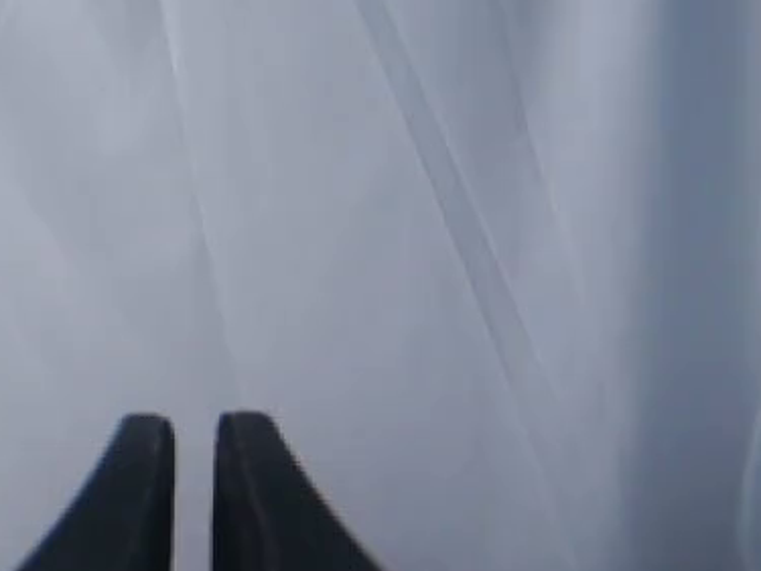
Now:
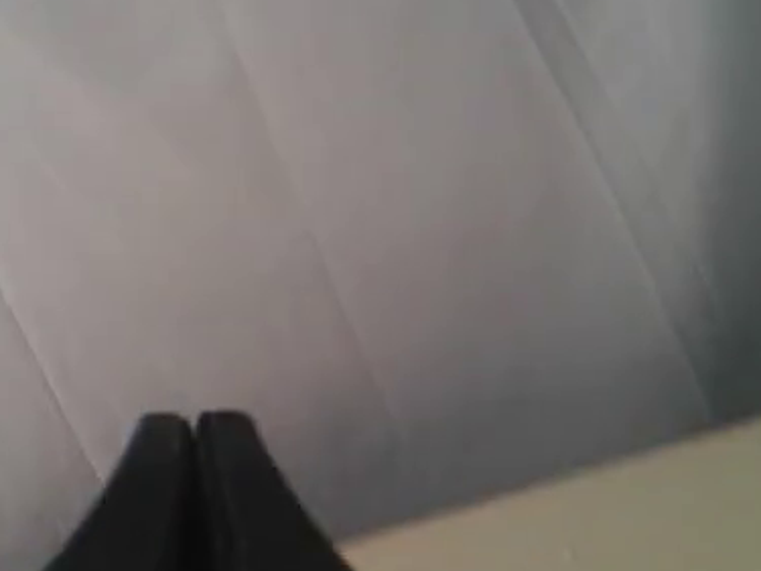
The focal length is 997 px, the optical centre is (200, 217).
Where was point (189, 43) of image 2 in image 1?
[166, 229]
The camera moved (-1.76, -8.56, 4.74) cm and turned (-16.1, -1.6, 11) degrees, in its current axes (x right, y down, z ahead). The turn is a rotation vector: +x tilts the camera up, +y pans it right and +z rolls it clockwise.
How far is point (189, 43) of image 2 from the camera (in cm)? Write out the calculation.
Match in image 1: (166, 229)
Lens distortion: small
Corrected for the turn = (166, 229) rotated by (16.1, 1.6, -11) degrees = (169, -52)
Shift in y = -52 - 43 = -95 px
Pixels from centre = -52 - 217 = -269 px
Depth = (focal length * move down - pixels from centre * move ahead) / shift = (997 * (-8.56) - (-269) * 4.74) / (-95) = (-8534.32 - (-1275.06)) / (-95) = -7259.26 / (-95) = 76.4 cm
